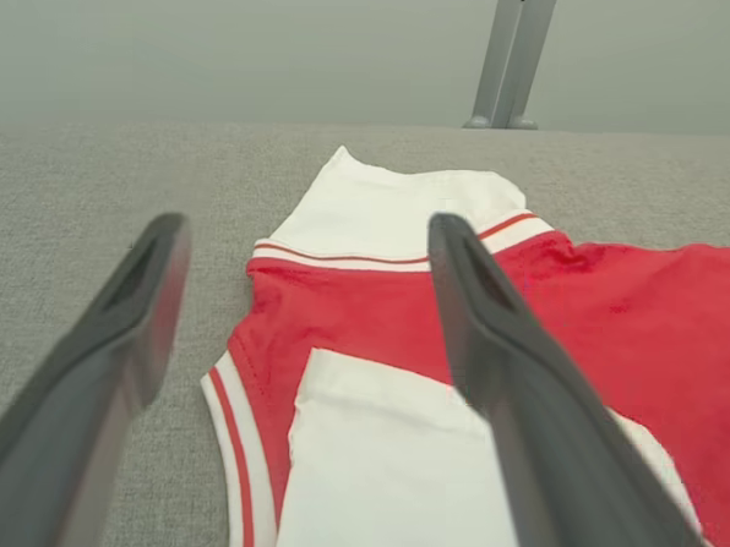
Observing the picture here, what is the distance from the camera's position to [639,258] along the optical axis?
13.02 inches

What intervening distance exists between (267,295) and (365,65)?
1.834ft

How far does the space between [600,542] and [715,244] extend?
0.353 meters

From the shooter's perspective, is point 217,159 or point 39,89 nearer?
point 217,159

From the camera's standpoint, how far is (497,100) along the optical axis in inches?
32.37

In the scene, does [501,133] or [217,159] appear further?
[501,133]

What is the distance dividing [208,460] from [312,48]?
0.608 metres

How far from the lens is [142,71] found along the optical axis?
69.4 cm

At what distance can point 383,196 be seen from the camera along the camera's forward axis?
0.357 metres

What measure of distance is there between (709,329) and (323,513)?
202 millimetres

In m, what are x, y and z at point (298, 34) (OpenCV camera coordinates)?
(-0.080, -0.295, 0.704)

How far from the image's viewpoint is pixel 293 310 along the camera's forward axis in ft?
0.851

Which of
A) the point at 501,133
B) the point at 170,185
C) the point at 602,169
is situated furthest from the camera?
the point at 501,133

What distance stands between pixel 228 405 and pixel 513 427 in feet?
0.554

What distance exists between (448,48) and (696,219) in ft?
1.494

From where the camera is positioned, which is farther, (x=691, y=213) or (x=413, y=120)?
(x=413, y=120)

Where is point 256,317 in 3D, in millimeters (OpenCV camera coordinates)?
(-46, 19, 255)

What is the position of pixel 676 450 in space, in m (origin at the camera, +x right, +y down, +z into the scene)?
(0.115, 0.065, 0.244)

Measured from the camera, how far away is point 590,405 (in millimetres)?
76

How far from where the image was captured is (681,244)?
0.364 meters

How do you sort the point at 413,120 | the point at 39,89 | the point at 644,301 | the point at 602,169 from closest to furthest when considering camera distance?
1. the point at 644,301
2. the point at 602,169
3. the point at 39,89
4. the point at 413,120

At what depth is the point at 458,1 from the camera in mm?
718

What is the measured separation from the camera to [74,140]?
39.7 centimetres
